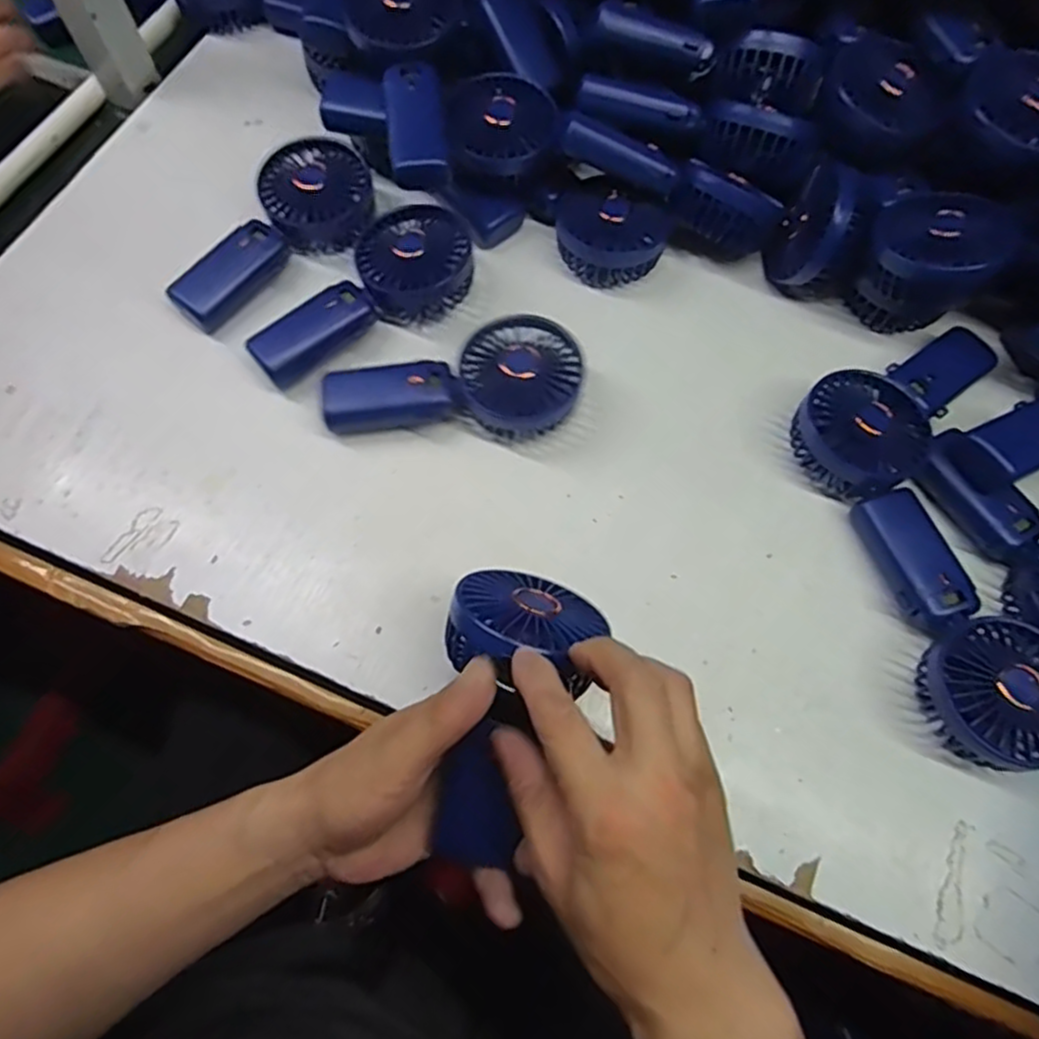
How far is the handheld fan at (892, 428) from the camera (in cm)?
48.9
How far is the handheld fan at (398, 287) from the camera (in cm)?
50.1
